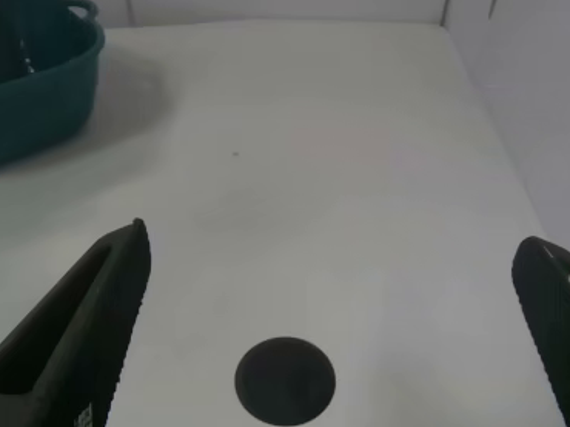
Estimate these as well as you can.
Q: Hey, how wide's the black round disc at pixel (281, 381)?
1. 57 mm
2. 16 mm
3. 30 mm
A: 1. 57 mm
